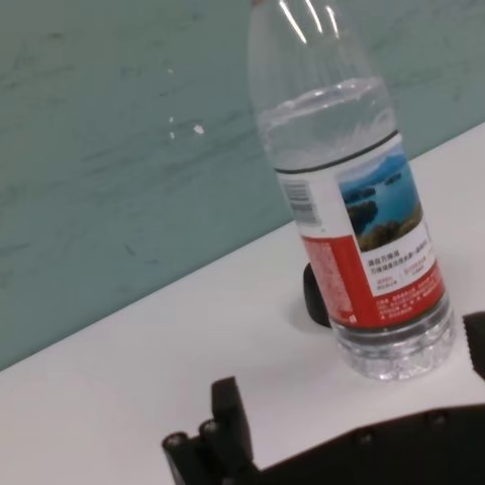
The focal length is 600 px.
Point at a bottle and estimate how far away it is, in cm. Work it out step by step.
Location: (330, 136)
Endpoints: (288, 201), (408, 166)
Size in the image = √((408 - 288)² + (201 - 166)²) = 125 px
Real size ≈ 5.8 cm
Depth = focal length × real size / size in the image = 600 × 5.8 / 125 = 27.8 cm
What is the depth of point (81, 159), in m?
0.530
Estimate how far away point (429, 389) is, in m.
0.307
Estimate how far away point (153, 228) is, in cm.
56.5
